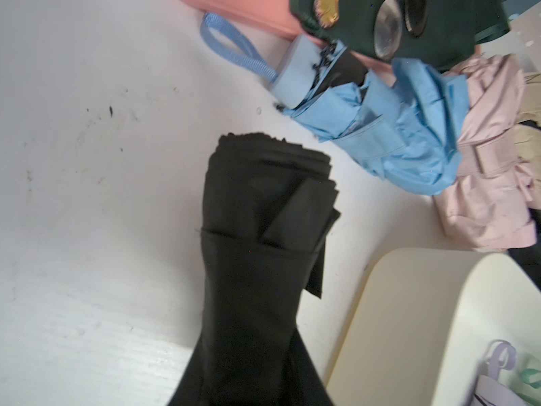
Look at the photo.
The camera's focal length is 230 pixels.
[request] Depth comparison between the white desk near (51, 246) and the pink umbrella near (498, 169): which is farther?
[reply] The pink umbrella.
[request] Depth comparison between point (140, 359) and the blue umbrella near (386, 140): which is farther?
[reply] The blue umbrella near (386, 140).
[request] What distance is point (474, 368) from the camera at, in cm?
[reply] 29.6 centimetres.
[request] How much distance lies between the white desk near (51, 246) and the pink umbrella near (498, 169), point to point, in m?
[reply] 0.358 metres.
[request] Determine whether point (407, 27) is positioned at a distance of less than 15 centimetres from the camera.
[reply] No.
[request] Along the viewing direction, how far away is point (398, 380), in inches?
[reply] 6.2 inches.
